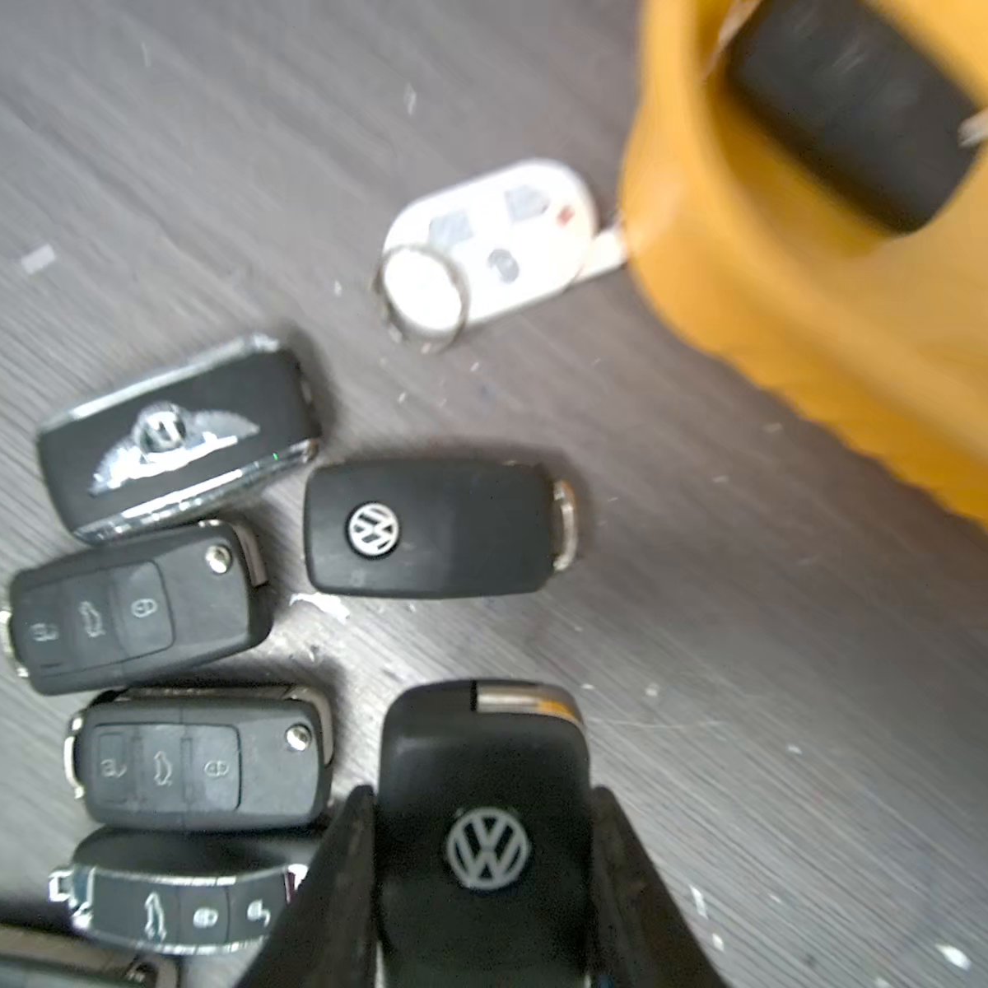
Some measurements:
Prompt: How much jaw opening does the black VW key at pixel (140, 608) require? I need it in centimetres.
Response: Roughly 3.3 cm.

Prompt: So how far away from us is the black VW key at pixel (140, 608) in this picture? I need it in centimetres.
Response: Around 13.8 cm.

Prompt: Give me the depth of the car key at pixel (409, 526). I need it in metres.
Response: Looks like 0.137 m.

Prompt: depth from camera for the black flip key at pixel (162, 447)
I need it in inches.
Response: About 5.3 in from the camera.

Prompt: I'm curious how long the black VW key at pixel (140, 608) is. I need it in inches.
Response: Probably 2.7 in.

